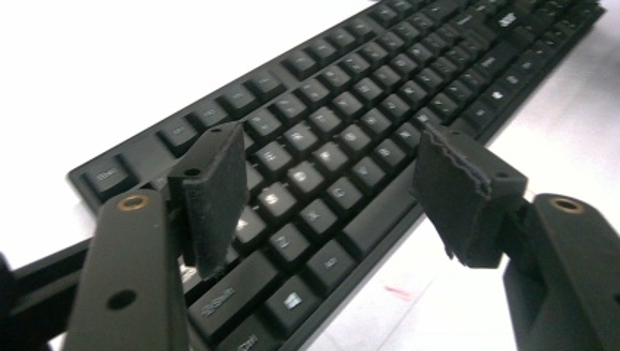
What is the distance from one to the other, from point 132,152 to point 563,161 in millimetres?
272

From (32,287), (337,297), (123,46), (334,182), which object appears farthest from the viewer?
(123,46)

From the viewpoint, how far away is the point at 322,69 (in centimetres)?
20.1

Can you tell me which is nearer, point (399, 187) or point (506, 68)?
point (399, 187)

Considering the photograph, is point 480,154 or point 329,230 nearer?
point 480,154

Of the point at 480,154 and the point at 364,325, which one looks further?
the point at 364,325

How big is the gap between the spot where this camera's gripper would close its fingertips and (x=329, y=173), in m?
0.057

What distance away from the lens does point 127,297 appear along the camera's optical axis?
0.054 meters

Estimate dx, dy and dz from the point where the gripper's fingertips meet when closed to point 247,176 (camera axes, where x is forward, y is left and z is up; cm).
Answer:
(4.8, 3.5, -0.5)

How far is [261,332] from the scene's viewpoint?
0.127 metres

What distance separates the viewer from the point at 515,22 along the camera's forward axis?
261 millimetres

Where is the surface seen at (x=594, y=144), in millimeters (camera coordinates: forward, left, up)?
(233, -210, 23)

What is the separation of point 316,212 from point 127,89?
139mm

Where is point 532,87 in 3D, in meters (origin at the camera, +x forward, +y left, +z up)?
(0.228, -0.162, 0.064)

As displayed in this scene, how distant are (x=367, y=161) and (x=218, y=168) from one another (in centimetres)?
10.2

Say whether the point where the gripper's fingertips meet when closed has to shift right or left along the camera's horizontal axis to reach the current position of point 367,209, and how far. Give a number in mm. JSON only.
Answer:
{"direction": "right", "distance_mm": 24}

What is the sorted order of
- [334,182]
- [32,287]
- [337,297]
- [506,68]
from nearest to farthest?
[32,287], [337,297], [334,182], [506,68]

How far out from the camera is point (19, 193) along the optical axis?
15.3 cm

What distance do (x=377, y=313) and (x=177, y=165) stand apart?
4.77 inches

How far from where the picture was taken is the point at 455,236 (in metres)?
0.090

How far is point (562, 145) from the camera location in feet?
0.746

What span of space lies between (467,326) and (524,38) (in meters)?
0.226

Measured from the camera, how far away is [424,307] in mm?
159

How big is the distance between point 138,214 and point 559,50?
319 mm

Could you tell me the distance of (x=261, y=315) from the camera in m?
0.132

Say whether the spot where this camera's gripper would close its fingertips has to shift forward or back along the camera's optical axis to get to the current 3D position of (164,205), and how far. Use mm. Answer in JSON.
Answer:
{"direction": "back", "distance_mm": 33}

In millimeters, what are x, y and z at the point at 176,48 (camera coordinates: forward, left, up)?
(213, 90, 85)
